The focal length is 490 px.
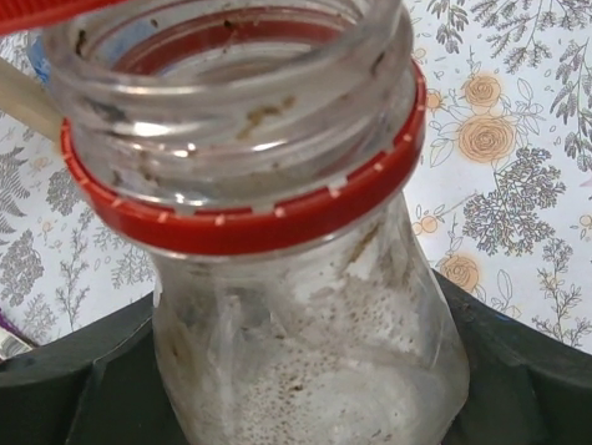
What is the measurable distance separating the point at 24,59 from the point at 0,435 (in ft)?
2.110

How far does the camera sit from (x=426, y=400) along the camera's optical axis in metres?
0.087

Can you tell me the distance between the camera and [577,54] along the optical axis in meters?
0.351

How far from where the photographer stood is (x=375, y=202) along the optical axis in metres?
0.068

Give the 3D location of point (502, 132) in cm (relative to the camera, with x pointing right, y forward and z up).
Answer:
(15.3, 35.2, 6.6)

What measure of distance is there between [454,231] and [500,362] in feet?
0.889

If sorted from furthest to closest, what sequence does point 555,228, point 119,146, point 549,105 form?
point 549,105 → point 555,228 → point 119,146

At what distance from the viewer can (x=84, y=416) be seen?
7.1cm

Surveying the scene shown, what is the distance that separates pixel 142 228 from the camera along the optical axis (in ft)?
0.216

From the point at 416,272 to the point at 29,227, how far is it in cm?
49.8

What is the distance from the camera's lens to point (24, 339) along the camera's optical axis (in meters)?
0.435

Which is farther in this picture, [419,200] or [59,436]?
[419,200]

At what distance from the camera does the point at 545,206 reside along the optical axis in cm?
32.3

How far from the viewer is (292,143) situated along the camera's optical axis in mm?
60

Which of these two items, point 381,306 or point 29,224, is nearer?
point 381,306

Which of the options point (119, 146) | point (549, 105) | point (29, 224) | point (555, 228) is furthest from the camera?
point (29, 224)

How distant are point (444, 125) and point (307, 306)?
1.074 ft

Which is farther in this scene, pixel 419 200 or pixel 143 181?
pixel 419 200

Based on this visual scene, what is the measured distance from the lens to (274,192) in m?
0.064

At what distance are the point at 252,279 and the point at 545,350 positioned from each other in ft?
0.169

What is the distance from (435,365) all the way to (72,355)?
0.204 ft

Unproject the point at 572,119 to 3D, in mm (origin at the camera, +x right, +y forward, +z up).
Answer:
(197, 336, 74)

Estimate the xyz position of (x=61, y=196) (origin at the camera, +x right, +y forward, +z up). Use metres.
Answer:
(-0.232, 0.494, 0.026)
